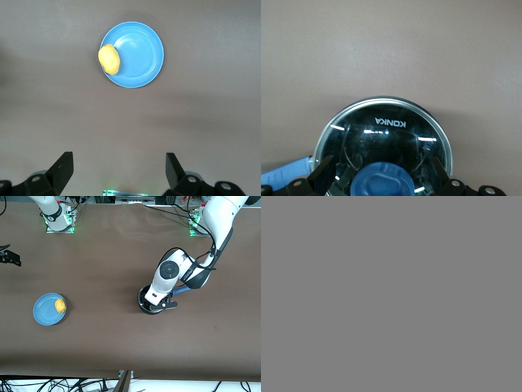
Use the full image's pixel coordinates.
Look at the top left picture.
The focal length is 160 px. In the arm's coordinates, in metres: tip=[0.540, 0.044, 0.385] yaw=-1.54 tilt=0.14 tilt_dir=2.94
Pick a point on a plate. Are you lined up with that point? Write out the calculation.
Plate: at (140, 53)
Spot straight below the gripper: (130, 88)
Offset right in the image ~ 0.035 m
Offset up in the image ~ 0.112 m
Image right, in the arm's axes = (cos(yaw), sin(yaw)) = (cos(-1.54), sin(-1.54)) = (0.031, -1.000)
Image up, in the arm's axes = (-sin(yaw), cos(yaw)) = (1.000, 0.031)
Move = offset right * image right + offset up * image up = 0.035 * (0.031, -1.000) + 0.112 * (1.000, 0.031) = (0.113, -0.032) m
New position = tip + move = (0.540, 0.044) + (0.113, -0.032) = (0.653, 0.012) m
Distance to move = sqrt(0.113**2 + (-0.032)**2) = 0.117 m
Lined up (within 0.02 m)? 0.117 >= 0.02, so no
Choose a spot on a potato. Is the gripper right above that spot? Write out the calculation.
Potato: at (109, 59)
Spot straight below the gripper: (130, 88)
Offset right in the image ~ -0.057 m
Offset up in the image ~ 0.094 m
Image right, in the arm's axes = (cos(yaw), sin(yaw)) = (cos(-1.54), sin(-1.54)) = (0.031, -1.000)
Image up, in the arm's axes = (-sin(yaw), cos(yaw)) = (1.000, 0.031)
Move = offset right * image right + offset up * image up = -0.057 * (0.031, -1.000) + 0.094 * (1.000, 0.031) = (0.092, 0.060) m
New position = tip + move = (0.540, 0.044) + (0.092, 0.060) = (0.632, 0.104) m
Distance to move = sqrt(0.092**2 + 0.060**2) = 0.110 m
Lined up (within 0.02 m)? 0.110 >= 0.02, so no
